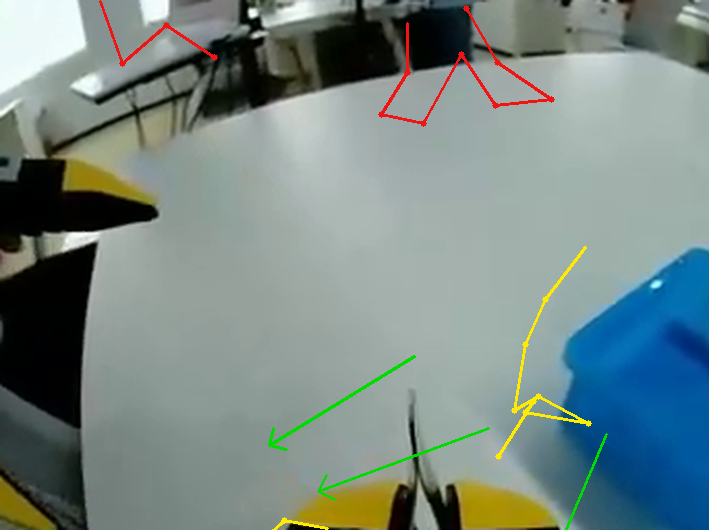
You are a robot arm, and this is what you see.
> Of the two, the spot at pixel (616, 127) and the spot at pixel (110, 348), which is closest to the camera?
The spot at pixel (110, 348)
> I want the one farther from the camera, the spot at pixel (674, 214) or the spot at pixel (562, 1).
The spot at pixel (562, 1)
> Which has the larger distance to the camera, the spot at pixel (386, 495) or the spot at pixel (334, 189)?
The spot at pixel (334, 189)
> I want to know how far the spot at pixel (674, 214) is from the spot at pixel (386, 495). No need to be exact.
Roughly 34 cm
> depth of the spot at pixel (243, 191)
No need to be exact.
Roughly 41 cm
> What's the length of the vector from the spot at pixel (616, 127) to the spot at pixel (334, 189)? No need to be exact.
Roughly 35 cm
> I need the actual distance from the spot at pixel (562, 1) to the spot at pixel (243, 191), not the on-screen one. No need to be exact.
Roughly 324 cm
